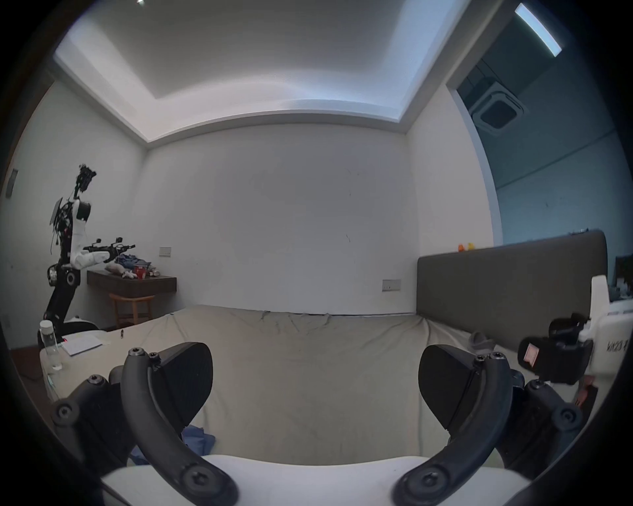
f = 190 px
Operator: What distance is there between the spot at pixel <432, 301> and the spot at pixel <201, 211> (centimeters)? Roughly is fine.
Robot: 214 cm.
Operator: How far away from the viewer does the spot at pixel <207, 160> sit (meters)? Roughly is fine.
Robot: 1.57 m.
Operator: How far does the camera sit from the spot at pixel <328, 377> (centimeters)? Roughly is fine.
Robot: 57 cm.
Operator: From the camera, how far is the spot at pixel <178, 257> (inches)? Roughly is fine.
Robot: 59 in.
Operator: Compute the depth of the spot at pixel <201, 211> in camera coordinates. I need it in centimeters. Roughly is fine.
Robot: 153 cm.
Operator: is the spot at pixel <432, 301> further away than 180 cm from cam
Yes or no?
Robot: No.
